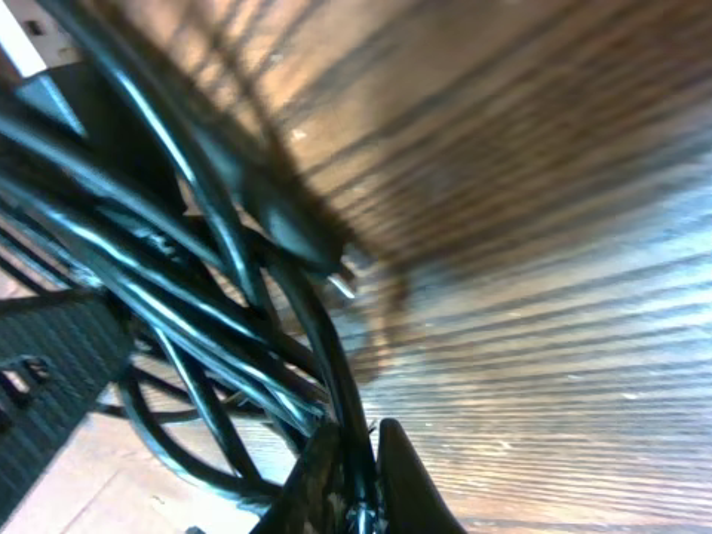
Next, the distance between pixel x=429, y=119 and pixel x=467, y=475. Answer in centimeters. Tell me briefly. 11.5 centimetres or so.
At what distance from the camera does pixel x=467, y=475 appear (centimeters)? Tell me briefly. Somewhere near 14.4 centimetres.
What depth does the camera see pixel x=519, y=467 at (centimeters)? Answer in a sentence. I'd estimate 12.6 centimetres.
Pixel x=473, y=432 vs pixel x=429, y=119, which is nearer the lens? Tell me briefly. Going with pixel x=429, y=119.
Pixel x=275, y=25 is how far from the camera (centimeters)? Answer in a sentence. Its depth is about 7.1 centimetres.
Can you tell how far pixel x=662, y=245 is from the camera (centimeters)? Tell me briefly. Roughly 6.5 centimetres from the viewpoint.
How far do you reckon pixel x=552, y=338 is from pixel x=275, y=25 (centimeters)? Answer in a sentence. It comes to 7.1 centimetres.
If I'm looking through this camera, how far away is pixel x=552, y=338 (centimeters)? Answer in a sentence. That's 8.8 centimetres.
